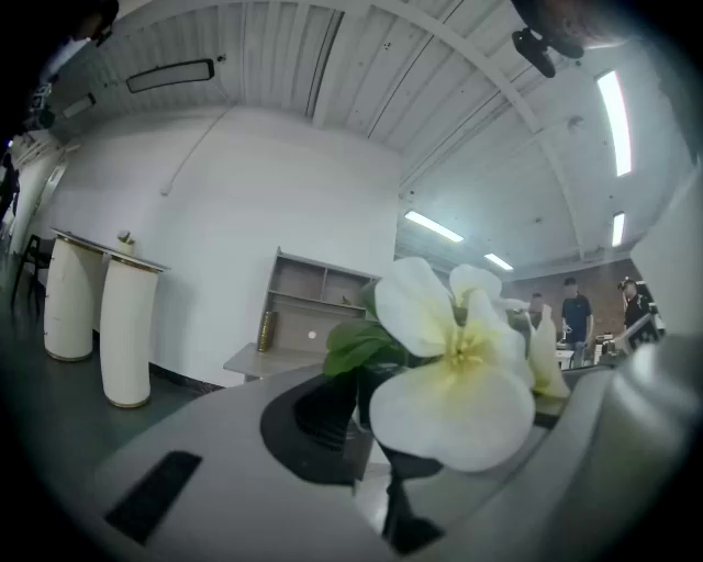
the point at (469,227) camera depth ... 2.8m.
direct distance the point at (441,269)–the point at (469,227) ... 1.6m.
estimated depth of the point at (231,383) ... 0.8m.
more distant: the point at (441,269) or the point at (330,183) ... The point at (441,269).
